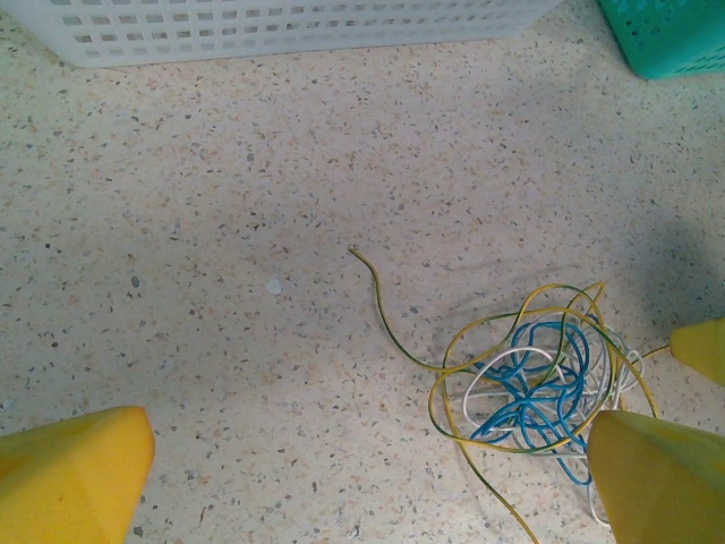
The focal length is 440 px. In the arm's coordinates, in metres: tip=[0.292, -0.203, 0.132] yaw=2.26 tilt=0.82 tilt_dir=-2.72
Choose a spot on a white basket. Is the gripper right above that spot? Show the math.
White basket: pixel (92, 33)
Where the gripper would land: (300, 421)
Gap right in the picture ≈ -0.103 m
Gap up in the picture ≈ 0.160 m
Picture right, in the arm's axes = (cos(yaw), sin(yaw)) = (cos(2.26), sin(2.26)) = (-0.636, 0.772)
Picture up, in the arm's axes = (-sin(yaw), cos(yaw)) = (-0.772, -0.636)
Move = gap right × picture right + gap up × picture up = -0.103 × (-0.636, 0.772) + 0.160 × (-0.772, -0.636) = (-0.058, -0.181) m
Target = tip + move = (0.292, -0.203) + (-0.058, -0.181) = (0.234, -0.384) m
Length of the move = √((-0.058)² + (-0.181)²) = 0.190 m
Lined up (within 0.02 m)? 0.190 ≥ 0.02, so no
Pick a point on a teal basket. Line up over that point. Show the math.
Teal basket: pixel (671, 39)
Where the gripper would land: (300, 421)
Gap right in the picture ≈ 0.223 m
Gap up in the picture ≈ 0.233 m
Picture right, in the arm's axes = (cos(yaw), sin(yaw)) = (cos(2.26), sin(2.26)) = (-0.636, 0.772)
Picture up, in the arm's axes = (-sin(yaw), cos(yaw)) = (-0.772, -0.636)
Move = gap right × picture right + gap up × picture up = 0.223 × (-0.636, 0.772) + 0.233 × (-0.772, -0.636) = (-0.322, 0.024) m
Target = tip + move = (0.292, -0.203) + (-0.322, 0.024) = (-0.030, -0.179) m
Length of the move = √((-0.322)² + 0.024²) = 0.323 m
Already lined up (within 0.02 m)? 0.323 ≥ 0.02, so no
